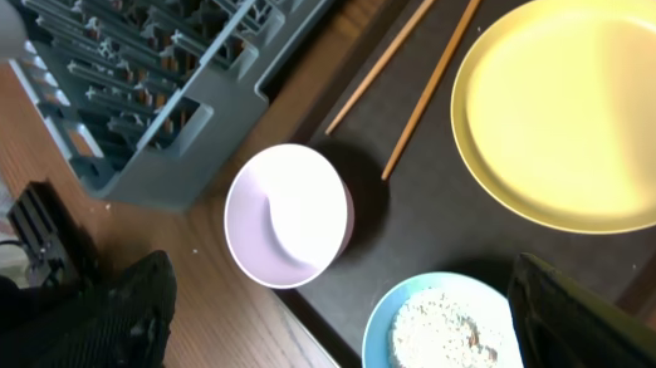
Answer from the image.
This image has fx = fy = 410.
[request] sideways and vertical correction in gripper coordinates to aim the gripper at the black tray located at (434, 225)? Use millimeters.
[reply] To line the gripper up with the black tray located at (434, 225) in its own frame, it should move 79 millimeters to the right and 132 millimeters down.
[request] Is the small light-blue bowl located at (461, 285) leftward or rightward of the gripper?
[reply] right
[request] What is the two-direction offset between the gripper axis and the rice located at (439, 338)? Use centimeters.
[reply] In the end effector's frame, pointing the fingers straight at the rice located at (439, 338) calls for a shift of 7.5 centimeters to the right and 18.7 centimeters down.
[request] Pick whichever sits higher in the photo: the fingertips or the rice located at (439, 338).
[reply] The fingertips are higher in the photo.
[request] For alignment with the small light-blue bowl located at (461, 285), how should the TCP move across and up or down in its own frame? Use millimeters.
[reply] Move 88 millimeters to the right and 143 millimeters down.
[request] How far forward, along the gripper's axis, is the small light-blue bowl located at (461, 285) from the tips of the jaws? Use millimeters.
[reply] Roughly 149 millimeters ahead of the tips.
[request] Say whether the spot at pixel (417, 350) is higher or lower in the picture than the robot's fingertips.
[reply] In the picture, the spot at pixel (417, 350) appears lower than the robot's fingertips.
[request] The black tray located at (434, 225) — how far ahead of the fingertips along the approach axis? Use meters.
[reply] 0.205 meters ahead.
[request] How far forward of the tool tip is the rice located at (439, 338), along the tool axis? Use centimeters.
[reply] Around 14.1 centimeters forward.
